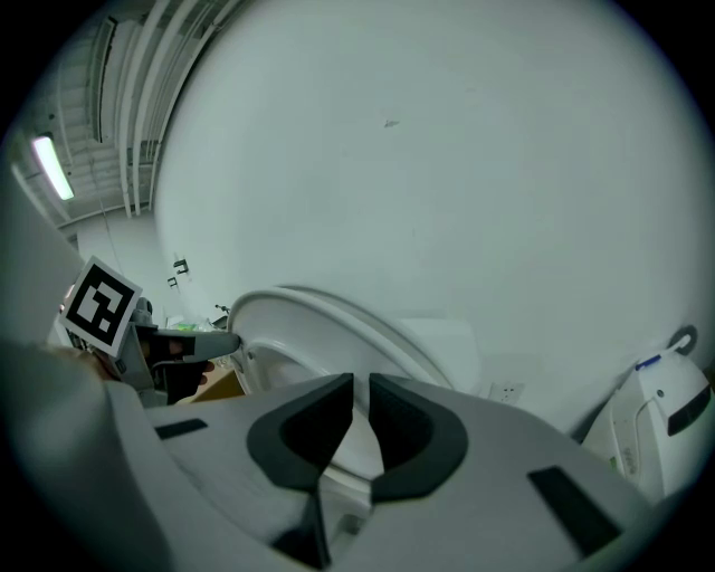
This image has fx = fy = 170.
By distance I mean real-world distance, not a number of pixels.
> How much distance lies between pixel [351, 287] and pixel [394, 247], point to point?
13.2 cm.
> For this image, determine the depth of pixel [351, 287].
37.4 cm.
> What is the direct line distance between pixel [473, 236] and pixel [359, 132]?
28.4 cm.
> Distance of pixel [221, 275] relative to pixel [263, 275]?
36.2 cm.
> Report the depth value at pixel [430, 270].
29.2 cm.
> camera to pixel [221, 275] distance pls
66.2 cm.
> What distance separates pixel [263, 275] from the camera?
51.2 cm.
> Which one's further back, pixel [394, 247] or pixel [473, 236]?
Pixel [394, 247].
